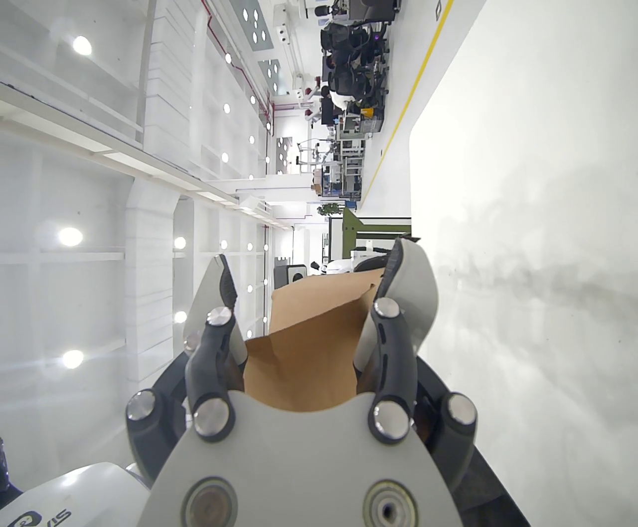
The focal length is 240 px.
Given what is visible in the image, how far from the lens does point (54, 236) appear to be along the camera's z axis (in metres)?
2.769

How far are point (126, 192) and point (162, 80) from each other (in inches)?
70.90

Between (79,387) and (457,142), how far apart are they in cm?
470.5

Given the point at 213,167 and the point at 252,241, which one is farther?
the point at 252,241

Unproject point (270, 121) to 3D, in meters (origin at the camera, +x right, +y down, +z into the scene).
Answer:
(-0.999, -3.038, 5.534)

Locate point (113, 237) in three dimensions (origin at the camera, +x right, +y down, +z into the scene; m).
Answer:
(-3.005, -0.198, 3.471)

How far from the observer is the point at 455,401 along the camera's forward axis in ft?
0.226

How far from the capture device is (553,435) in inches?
7.39

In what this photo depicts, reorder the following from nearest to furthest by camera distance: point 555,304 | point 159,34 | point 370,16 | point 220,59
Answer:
point 555,304 < point 370,16 < point 159,34 < point 220,59

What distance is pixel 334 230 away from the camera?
1596 mm

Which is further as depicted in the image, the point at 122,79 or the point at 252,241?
the point at 252,241

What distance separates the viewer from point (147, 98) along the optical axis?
11.305ft

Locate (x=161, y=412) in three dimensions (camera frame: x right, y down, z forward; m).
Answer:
(-0.045, 0.048, 0.067)

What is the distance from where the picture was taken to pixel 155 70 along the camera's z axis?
3.398 m

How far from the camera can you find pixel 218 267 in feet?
0.371

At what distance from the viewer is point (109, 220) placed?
340.7cm

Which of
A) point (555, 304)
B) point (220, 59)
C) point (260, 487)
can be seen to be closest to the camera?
point (260, 487)

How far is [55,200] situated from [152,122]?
167.1cm

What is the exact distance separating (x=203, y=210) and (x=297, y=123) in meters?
2.843

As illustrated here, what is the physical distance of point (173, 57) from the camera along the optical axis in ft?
11.683

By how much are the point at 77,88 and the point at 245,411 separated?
14.242ft

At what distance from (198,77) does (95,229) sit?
3.021 m

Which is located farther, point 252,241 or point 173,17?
point 252,241
